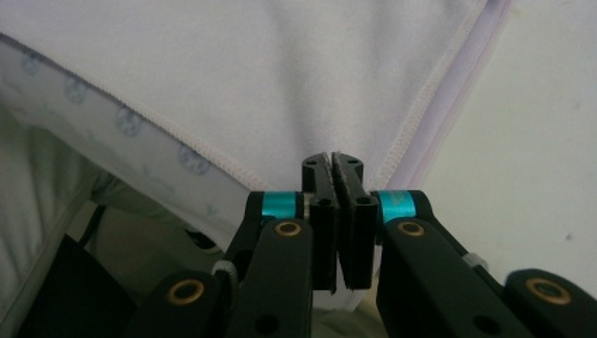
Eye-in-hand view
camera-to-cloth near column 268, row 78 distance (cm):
16.3
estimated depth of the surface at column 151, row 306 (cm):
5.1
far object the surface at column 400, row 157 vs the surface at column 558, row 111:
surface at column 558, row 111
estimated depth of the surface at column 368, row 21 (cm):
18.0
